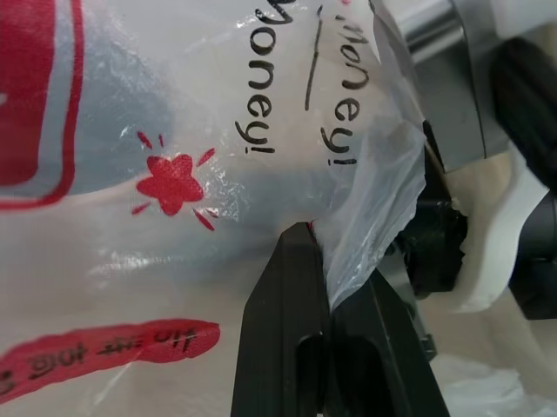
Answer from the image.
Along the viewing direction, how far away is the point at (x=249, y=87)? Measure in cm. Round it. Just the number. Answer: 9
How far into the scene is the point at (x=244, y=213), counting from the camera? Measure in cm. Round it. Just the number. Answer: 9
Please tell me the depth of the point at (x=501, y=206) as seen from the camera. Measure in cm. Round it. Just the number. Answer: 8
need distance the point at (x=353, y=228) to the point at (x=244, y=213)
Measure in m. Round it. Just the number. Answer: 0.03
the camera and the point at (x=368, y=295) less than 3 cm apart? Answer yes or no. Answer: No
